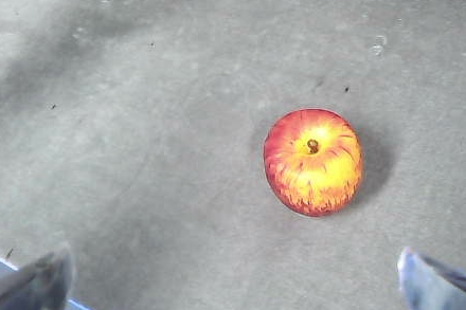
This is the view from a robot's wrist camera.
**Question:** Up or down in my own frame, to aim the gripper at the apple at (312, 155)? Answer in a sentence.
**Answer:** It's down in the gripper's frame.

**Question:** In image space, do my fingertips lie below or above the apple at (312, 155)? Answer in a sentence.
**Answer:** In the 2D image, the fingertips are below the apple at (312, 155).

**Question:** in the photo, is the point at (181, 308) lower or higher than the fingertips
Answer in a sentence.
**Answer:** In the photo, the point at (181, 308) appears lower than the fingertips.

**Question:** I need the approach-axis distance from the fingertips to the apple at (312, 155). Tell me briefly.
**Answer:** About 186 mm.

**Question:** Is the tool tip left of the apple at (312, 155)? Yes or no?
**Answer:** Yes.

